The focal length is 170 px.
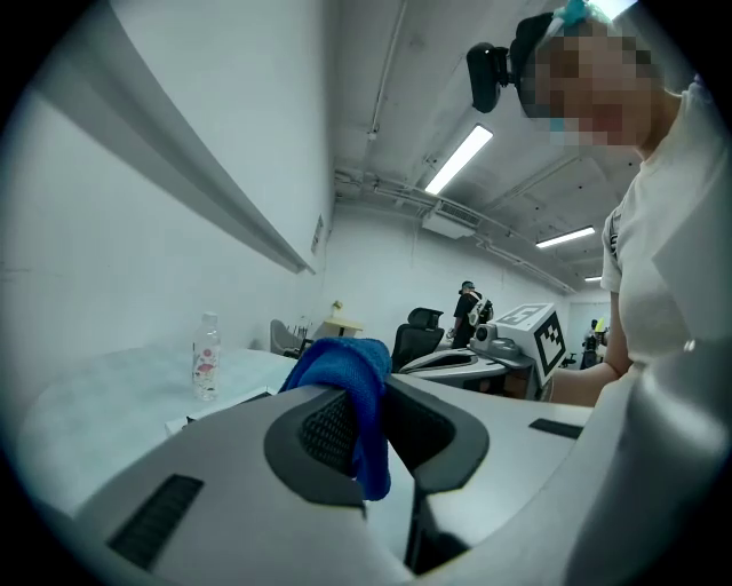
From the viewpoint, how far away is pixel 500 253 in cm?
317.7

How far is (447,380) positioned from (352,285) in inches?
116.32

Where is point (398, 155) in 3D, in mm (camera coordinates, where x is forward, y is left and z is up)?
(2088, -447, 1954)

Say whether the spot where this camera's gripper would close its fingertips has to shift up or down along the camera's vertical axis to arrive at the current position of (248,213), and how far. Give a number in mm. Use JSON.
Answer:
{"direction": "up", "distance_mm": 513}

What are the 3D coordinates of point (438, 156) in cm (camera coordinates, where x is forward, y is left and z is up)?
(191.0, -97.1, 184.4)

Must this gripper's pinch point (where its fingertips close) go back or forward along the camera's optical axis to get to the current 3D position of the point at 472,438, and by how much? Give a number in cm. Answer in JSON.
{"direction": "back", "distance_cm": 6.7}

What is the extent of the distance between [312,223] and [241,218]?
3.981ft

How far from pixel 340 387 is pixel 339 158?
9.359 ft

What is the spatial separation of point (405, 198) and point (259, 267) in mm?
2606

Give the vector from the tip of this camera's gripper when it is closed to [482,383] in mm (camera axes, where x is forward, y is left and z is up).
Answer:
(21, -98, -33)

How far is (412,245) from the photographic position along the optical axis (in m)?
3.30

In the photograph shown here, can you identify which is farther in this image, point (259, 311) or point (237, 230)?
point (259, 311)

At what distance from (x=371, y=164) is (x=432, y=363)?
300.1 centimetres

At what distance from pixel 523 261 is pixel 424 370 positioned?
470.8 centimetres

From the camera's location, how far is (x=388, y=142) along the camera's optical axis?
6.242ft

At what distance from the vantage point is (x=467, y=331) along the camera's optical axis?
205.6 cm

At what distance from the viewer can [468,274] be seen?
3437 mm

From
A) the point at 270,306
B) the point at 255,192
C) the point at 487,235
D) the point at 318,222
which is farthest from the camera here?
the point at 487,235

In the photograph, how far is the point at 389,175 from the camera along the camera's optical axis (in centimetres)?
254.6

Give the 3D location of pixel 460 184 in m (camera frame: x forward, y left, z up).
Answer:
(2.480, -1.590, 1.821)

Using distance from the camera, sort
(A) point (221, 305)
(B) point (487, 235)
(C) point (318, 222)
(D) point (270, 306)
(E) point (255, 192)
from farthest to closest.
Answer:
(B) point (487, 235)
(C) point (318, 222)
(D) point (270, 306)
(A) point (221, 305)
(E) point (255, 192)

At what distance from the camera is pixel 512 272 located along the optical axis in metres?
3.66

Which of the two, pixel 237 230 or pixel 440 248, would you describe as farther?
pixel 440 248

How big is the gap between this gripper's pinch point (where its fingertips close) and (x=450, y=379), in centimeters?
7.7

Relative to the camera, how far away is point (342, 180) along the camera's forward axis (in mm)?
2533

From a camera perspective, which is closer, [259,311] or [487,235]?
[259,311]

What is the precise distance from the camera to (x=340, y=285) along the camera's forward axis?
3.03 m
